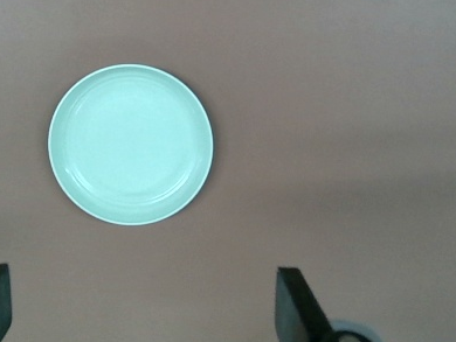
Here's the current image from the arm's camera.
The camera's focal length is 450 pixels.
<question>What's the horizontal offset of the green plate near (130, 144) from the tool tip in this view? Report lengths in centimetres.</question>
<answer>left 4.4</answer>
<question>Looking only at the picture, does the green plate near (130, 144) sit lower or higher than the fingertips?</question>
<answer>higher</answer>
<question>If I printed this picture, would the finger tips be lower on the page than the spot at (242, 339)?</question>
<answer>no</answer>
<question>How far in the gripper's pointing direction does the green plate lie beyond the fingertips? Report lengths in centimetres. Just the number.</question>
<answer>40.3</answer>
